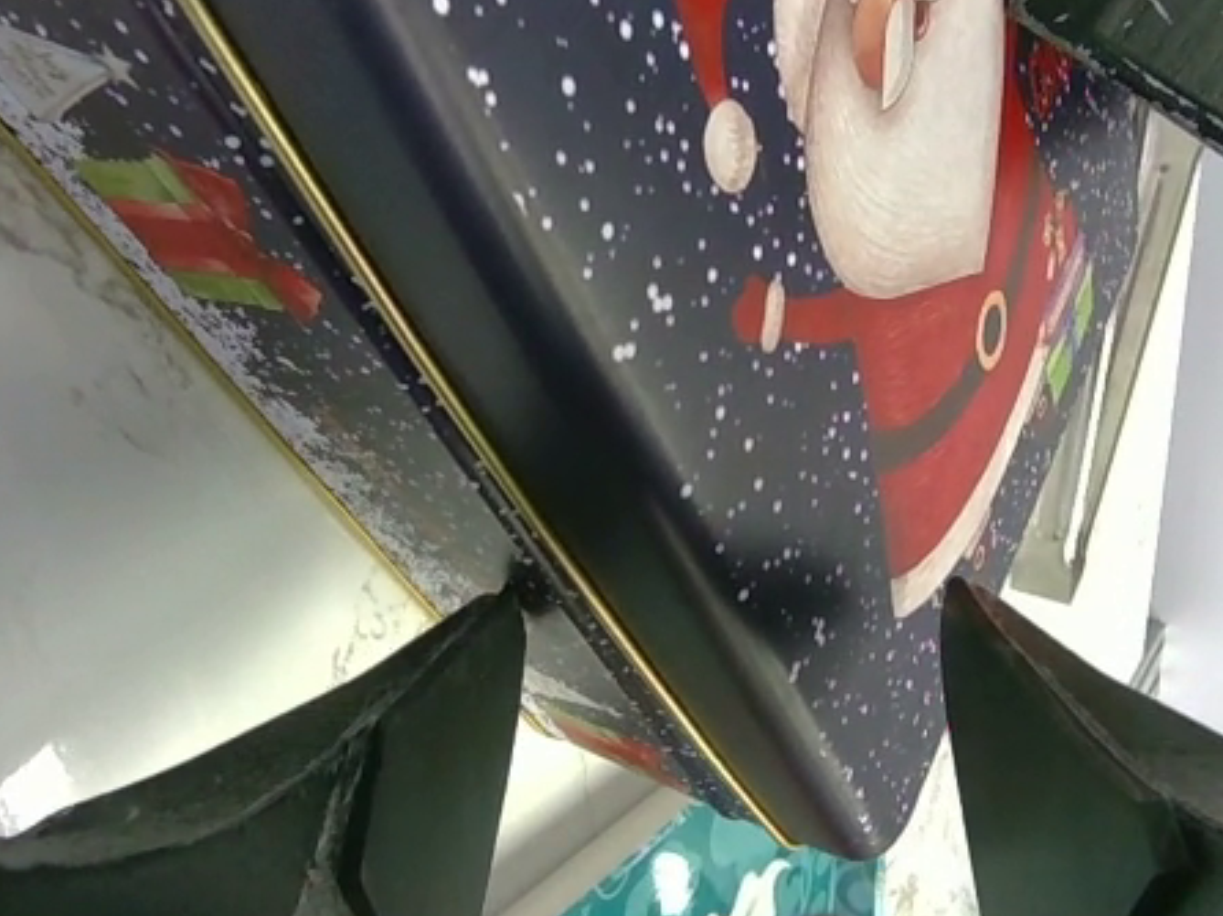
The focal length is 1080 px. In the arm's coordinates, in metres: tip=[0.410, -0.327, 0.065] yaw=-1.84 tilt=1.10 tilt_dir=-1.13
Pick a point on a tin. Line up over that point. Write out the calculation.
Tin: at (37, 146)
Spot straight below the gripper: (724, 613)
Error right in the picture ≈ -0.061 m
Error up in the picture ≈ 0.062 m
Picture right, in the arm's axes = (cos(yaw), sin(yaw)) = (cos(-1.84), sin(-1.84)) = (-0.266, -0.964)
Picture up, in the arm's axes = (-sin(yaw), cos(yaw)) = (0.964, -0.266)
Move = error right × picture right + error up × picture up = -0.061 × (-0.266, -0.964) + 0.062 × (0.964, -0.266) = (0.076, 0.042) m
New position = tip + move = (0.410, -0.327) + (0.076, 0.042) = (0.486, -0.285) m
Distance to move = √(0.076² + 0.042²) = 0.087 m
Lined up to begin with (within 0.02 m)? 0.087 ≥ 0.02, so no
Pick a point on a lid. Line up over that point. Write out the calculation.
Lid: at (664, 174)
Spot straight below the gripper: (724, 613)
Error right in the picture ≈ -0.033 m
Error up in the picture ≈ 0.058 m
Picture right, in the arm's axes = (cos(yaw), sin(yaw)) = (cos(-1.84), sin(-1.84)) = (-0.266, -0.964)
Picture up, in the arm's axes = (-sin(yaw), cos(yaw)) = (0.964, -0.266)
Move = error right × picture right + error up × picture up = -0.033 × (-0.266, -0.964) + 0.058 × (0.964, -0.266) = (0.065, 0.016) m
New position = tip + move = (0.410, -0.327) + (0.065, 0.016) = (0.475, -0.311) m
Distance to move = √(0.065² + 0.016²) = 0.067 m
Lined up to begin with (within 0.02 m)? 0.067 ≥ 0.02, so no
